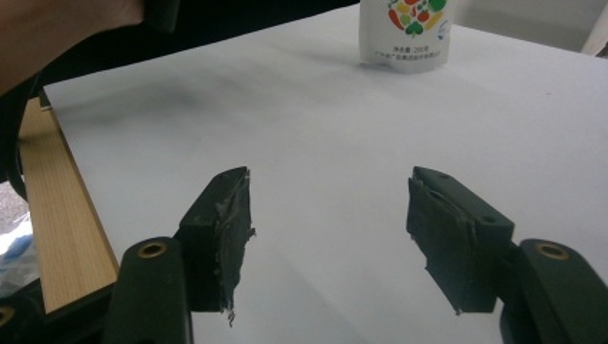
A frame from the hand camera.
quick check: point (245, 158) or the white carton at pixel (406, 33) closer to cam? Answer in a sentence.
Looking at point (245, 158) and the white carton at pixel (406, 33), the camera sits closer to point (245, 158).
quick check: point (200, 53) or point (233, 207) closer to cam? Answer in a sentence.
Looking at point (200, 53) and point (233, 207), the camera sits closer to point (233, 207).
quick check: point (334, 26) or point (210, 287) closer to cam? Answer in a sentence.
Looking at point (334, 26) and point (210, 287), the camera sits closer to point (210, 287).
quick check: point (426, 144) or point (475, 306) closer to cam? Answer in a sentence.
Looking at point (426, 144) and point (475, 306), the camera sits closer to point (475, 306).
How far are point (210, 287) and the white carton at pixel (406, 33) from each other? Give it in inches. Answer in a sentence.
Measured in 3D, the distance from point (210, 287) to the white carton at pixel (406, 33) is 12.4 in.
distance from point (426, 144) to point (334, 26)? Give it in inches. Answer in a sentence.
Taking depth into account, point (426, 144) and point (334, 26) are 11.3 in apart.
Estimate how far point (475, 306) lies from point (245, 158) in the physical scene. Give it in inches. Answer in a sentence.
A string stretched from point (245, 158) to point (475, 306) would measure 7.5 in.
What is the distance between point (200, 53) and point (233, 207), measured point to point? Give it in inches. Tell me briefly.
The Euclidean distance from point (200, 53) to point (233, 207) measures 14.4 in.
